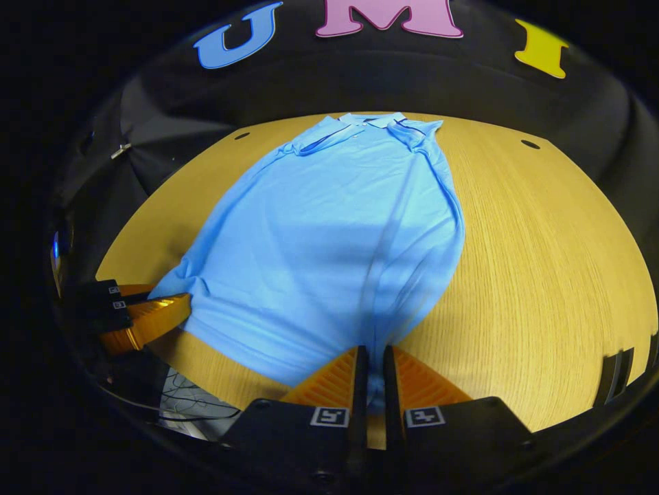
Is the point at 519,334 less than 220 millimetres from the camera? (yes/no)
Yes.
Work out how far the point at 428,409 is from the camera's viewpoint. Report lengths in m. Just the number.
0.054
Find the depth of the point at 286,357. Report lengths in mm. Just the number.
145
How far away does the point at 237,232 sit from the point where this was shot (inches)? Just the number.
9.8
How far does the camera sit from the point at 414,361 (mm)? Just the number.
105
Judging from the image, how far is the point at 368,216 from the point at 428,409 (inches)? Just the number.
7.8
